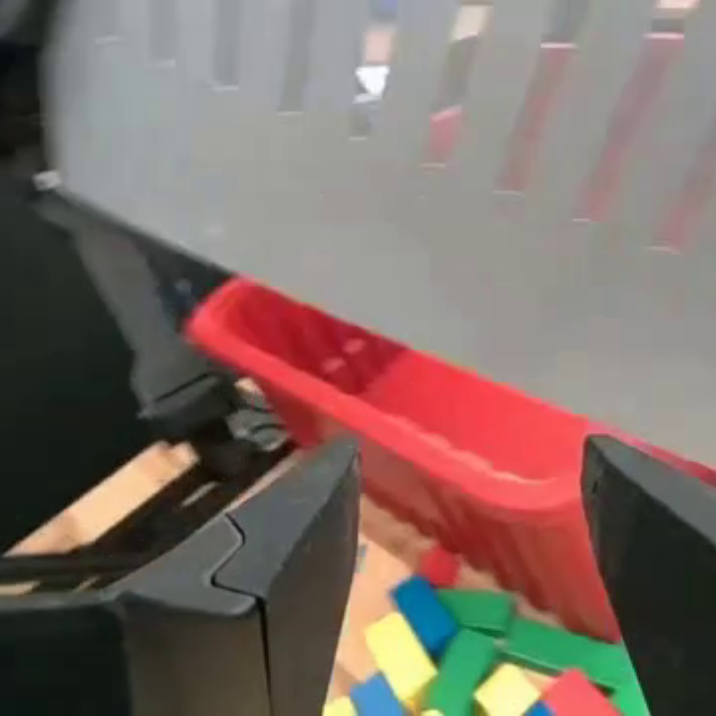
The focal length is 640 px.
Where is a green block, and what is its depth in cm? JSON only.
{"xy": [480, 607], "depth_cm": 49.3}
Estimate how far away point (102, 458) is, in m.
0.886
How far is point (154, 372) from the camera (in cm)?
62.5
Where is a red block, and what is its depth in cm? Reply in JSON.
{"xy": [440, 563], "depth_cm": 53.7}
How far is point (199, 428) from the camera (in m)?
0.644
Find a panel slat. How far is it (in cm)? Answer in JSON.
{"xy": [490, 90], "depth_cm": 18.5}
